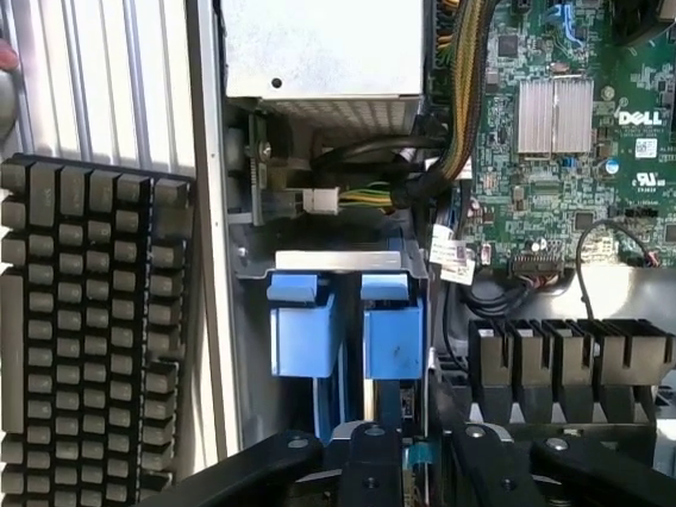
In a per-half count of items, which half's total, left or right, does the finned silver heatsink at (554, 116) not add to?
Left
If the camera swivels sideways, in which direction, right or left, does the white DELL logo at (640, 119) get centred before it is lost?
Right
